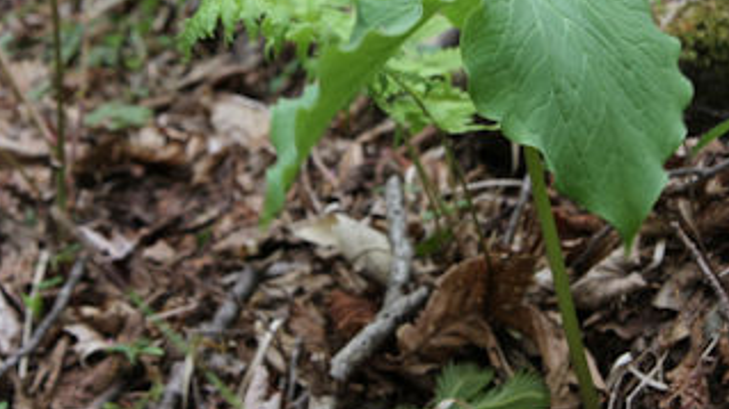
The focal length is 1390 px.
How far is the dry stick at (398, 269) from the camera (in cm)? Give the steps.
Opposite edges: (401, 179), (337, 383)
Physical size ~ 14.3 cm
Size in pixels = sqrt((401 - 337)**2 + (383 - 179)**2) = 214 px
Depth = focal length * physical size / size in pixels = 1390 * 14.3 / 214 = 92.9 cm
